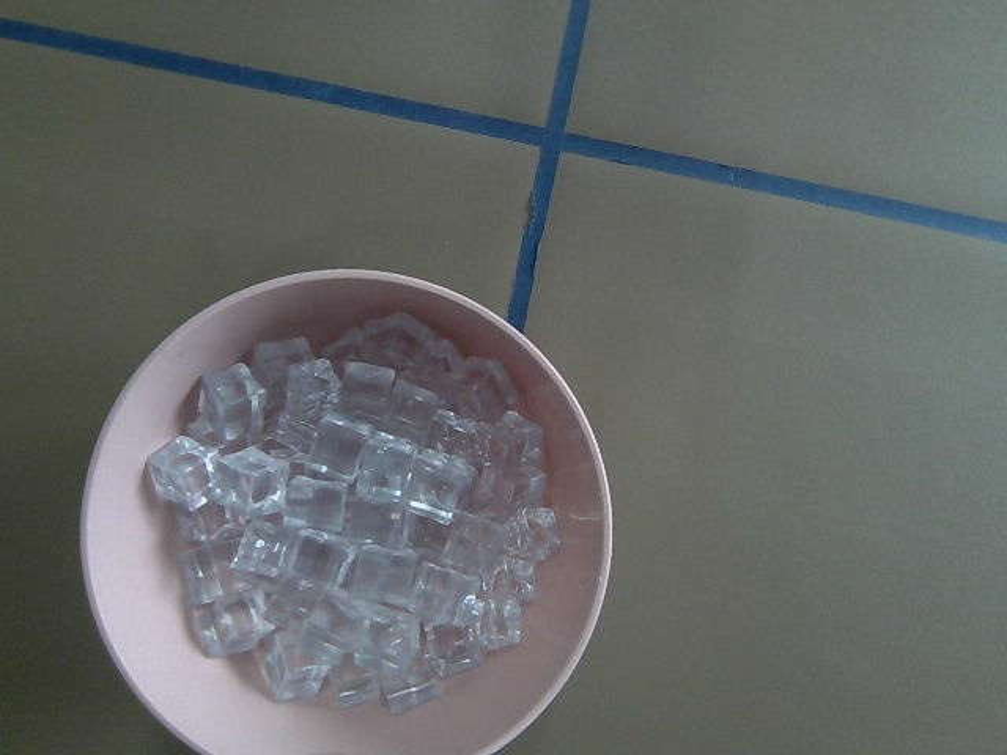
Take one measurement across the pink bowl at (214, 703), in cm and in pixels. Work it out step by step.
Physical size ≈ 20.3 cm
Edge pixels: (82, 512), (609, 512)
Size in pixels = 609 - 82 = 527 px
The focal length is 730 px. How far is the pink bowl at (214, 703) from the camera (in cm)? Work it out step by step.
Distance from the camera = focal length × physical size / size in pixels = 730 × 20.3 / 527 = 28.1 cm
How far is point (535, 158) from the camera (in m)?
0.38
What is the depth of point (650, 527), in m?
0.38
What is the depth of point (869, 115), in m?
0.38
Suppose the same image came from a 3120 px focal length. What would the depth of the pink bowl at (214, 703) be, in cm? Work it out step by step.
Distance from the camera = focal length × physical size / size in pixels = 3120 × 20.3 / 527 = 120.2 cm
